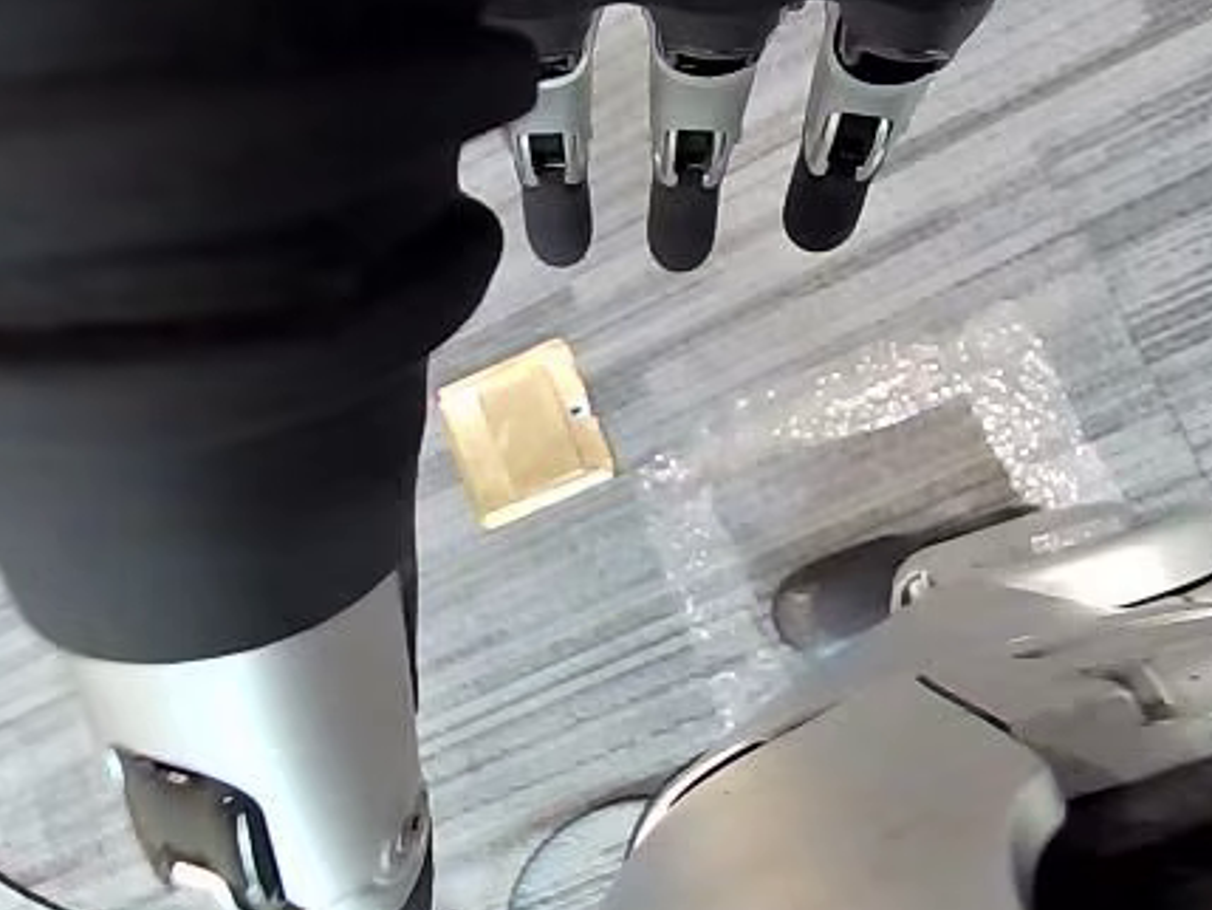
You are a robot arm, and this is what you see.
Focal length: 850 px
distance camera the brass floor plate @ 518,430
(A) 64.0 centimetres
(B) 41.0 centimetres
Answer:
(A) 64.0 centimetres
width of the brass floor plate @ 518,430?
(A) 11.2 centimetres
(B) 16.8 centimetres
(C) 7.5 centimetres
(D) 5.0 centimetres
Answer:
(A) 11.2 centimetres
